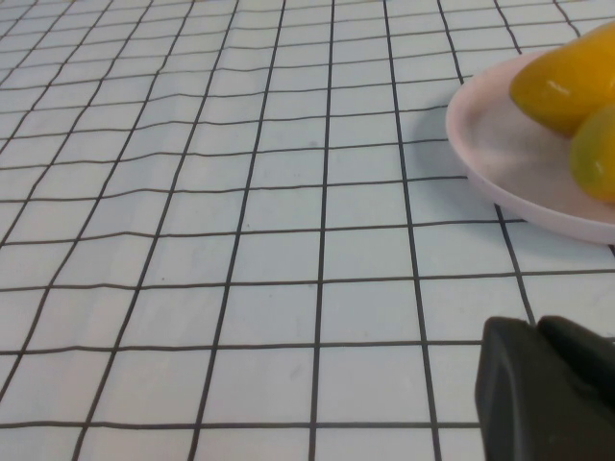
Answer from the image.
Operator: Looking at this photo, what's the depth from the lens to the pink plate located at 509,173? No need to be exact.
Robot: 34 cm
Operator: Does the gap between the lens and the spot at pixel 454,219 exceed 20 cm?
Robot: Yes
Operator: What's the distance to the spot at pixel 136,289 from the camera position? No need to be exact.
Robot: 31 cm
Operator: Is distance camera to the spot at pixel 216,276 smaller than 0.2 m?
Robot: No
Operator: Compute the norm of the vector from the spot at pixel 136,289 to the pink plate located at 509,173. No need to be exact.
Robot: 22 cm
